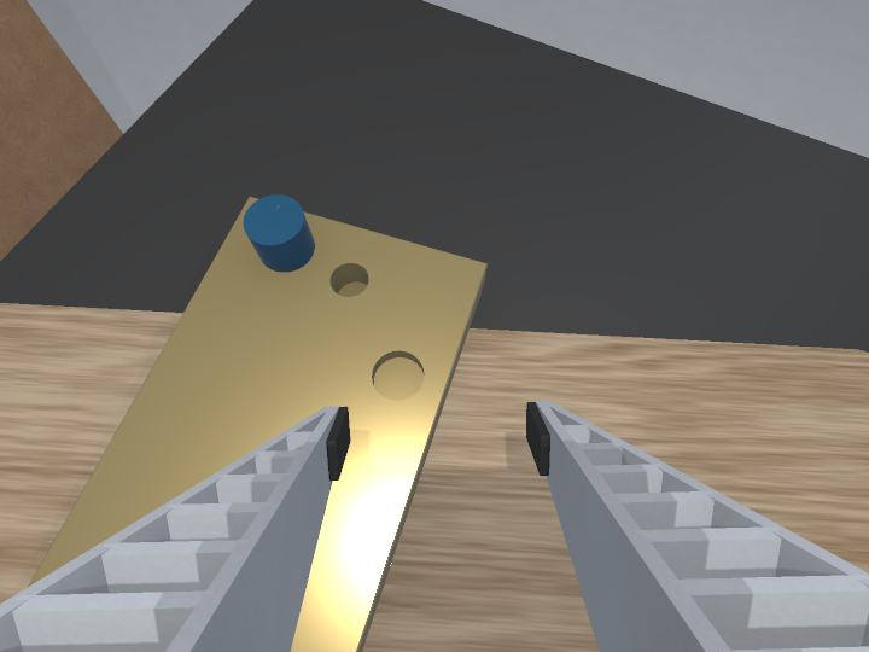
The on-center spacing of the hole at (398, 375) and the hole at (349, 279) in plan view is 4.3 cm.
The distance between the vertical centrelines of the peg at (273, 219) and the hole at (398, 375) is 6.8 cm.
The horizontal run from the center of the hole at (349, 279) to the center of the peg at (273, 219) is 2.9 cm.
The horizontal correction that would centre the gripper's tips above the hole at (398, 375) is 3.1 cm.
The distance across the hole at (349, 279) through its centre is 1.5 cm.
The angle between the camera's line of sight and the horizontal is 66°.
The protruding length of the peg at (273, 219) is 1.9 cm.
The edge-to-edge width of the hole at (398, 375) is 1.8 cm.
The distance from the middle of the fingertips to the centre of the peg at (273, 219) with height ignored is 9.9 cm.
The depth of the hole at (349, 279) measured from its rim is 1.5 cm.
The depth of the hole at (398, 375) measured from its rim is 0.7 cm.
